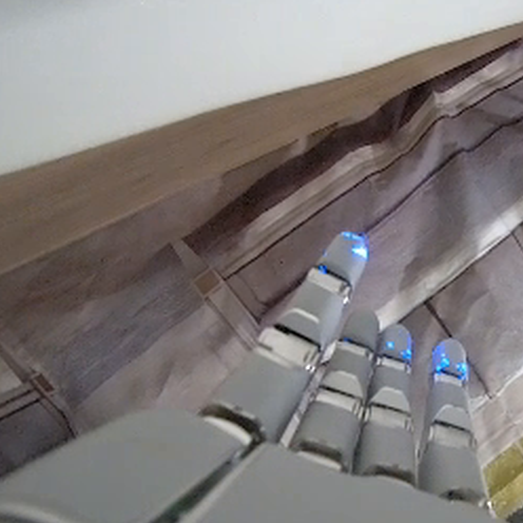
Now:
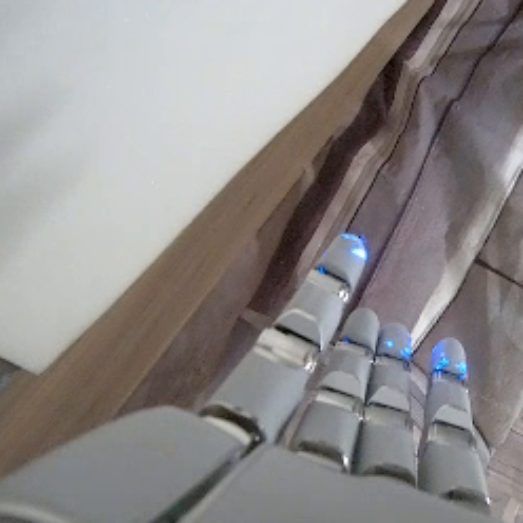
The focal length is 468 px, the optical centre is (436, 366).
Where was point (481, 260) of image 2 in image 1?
[431, 305]
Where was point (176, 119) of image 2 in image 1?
[152, 28]
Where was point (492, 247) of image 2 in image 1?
[444, 298]
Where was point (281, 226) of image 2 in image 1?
[251, 180]
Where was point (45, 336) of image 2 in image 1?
out of view
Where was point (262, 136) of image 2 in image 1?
[253, 88]
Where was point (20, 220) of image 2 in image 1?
out of view
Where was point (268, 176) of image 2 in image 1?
[254, 127]
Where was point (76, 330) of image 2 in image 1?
out of view
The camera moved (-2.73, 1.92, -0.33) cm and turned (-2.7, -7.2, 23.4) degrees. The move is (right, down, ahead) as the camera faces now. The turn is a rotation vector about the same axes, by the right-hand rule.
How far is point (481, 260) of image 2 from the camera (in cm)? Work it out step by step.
Same point in image 1: (431, 305)
Lens distortion: small, but non-square pixels can throw off triangulation
Depth ≈ 62.5 cm
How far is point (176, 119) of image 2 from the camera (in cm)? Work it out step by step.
Same point in image 1: (152, 28)
Lens distortion: small, but non-square pixels can throw off triangulation
Depth ≈ 26.2 cm
